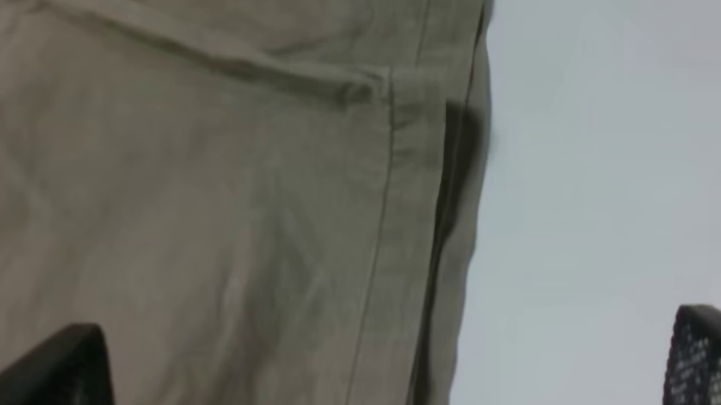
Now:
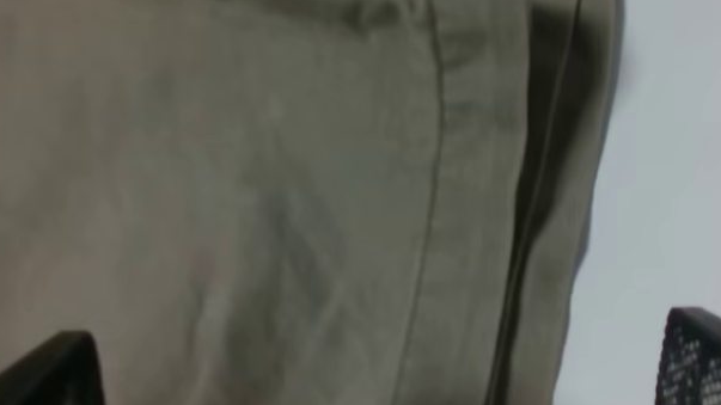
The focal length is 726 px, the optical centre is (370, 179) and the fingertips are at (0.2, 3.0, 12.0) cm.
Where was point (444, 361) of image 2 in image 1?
[390, 319]
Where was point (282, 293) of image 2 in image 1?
[281, 277]
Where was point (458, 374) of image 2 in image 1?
[399, 328]
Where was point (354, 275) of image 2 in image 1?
[329, 265]
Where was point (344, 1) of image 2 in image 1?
[339, 84]
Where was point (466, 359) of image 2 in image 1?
[404, 318]
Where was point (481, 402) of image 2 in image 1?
[414, 344]
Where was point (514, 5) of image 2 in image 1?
[439, 90]
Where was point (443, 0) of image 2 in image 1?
[399, 86]
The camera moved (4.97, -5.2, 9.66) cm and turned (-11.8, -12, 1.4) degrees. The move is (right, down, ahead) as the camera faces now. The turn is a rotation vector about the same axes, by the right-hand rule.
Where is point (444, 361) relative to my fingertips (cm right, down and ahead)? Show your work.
Match in image 1: (390, 319)
Lens distortion: small
Without the rotation = (390, 319) rotated by (11.8, 12, -1.4) degrees = (546, 167)
Shift in y = 167 − 361 = -194 px
Pixels from centre = 167 − 179 = -12 px
Depth = (focal length × move down − pixels from centre × move ahead) ÷ shift = (726 × (-5.2) − (-12) × 9.66) ÷ (-194) = (-3775.2 − (-115.92)) ÷ (-194) = -3659.28 ÷ (-194) = 18.9 cm
Right of the camera = (x − centre x) × depth ÷ focal length = (444 − 370) × 18.9 ÷ 726 = 1.9 cm
Down from the camera = (y − centre y) × depth ÷ focal length = (361 − 179) × 18.9 ÷ 726 = 4.7 cm
From the fingertips = (right, down, depth) − fingertips = (1.9, 4.7, 18.9) − (0.2, 3.0, 12.0) = (1.7, 1.7, 6.9) cm
Is that point where the fingertips would close? no
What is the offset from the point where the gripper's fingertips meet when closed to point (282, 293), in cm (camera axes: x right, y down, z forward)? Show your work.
Match in image 1: (281, 277)
Lens distortion: small
Without the rotation = (281, 277) rotated by (11.8, 12, -1.4) degrees = (435, 126)
Shift in y = 126 − 293 = -167 px
Pixels from centre = 126 − 179 = -53 px
Depth = (focal length × move down − pixels from centre × move ahead) ÷ shift = (726 × (-5.2) − (-53) × 9.66) ÷ (-167) = (-3775.2 − (-511.98)) ÷ (-167) = -3263.22 ÷ (-167) = 19.5 cm
Right of the camera = (x − centre x) × depth ÷ focal length = (282 − 370) × 19.5 ÷ 726 = -2.4 cm
Down from the camera = (y − centre y) × depth ÷ focal length = (293 − 179) × 19.5 ÷ 726 = 3.1 cm
From the fingertips = (right, down, depth) − fingertips = (-2.4, 3.1, 19.5) − (0.2, 3.0, 12.0) = (-2.6, 0.1, 7.5) cm
Is that point where the fingertips would close? no
